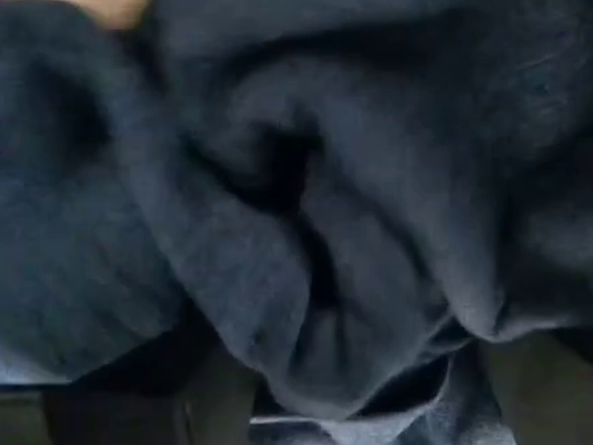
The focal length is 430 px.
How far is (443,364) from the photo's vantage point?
8.6cm

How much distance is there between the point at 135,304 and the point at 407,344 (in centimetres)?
5.4

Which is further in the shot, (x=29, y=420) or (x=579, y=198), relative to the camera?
(x=579, y=198)

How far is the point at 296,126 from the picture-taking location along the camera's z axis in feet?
0.25

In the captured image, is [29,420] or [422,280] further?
[422,280]

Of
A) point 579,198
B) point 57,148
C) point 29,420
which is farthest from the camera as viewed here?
point 57,148

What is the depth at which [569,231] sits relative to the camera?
0.217 feet

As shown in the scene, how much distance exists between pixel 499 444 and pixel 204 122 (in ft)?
0.32

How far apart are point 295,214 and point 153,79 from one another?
0.119 ft

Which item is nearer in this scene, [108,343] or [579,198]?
[579,198]

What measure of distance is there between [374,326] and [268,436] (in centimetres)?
4.5

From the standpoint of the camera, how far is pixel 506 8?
6.5 centimetres

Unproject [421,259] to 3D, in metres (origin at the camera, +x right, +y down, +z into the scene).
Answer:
(0.022, 0.006, 0.073)

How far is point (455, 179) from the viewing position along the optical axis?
0.228 ft

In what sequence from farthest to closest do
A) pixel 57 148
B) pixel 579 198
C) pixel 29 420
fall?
pixel 57 148 → pixel 579 198 → pixel 29 420

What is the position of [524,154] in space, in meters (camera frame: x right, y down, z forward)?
(0.039, -0.011, 0.070)

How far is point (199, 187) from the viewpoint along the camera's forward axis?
8.1 centimetres

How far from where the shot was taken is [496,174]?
7.0cm

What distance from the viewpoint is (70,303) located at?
93 mm

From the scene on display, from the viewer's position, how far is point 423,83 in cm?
7.0

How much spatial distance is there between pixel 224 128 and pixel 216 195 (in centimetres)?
1.2

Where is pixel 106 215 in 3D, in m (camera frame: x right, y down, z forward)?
(-0.037, -0.001, 0.089)

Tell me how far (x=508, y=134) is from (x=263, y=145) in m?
0.04
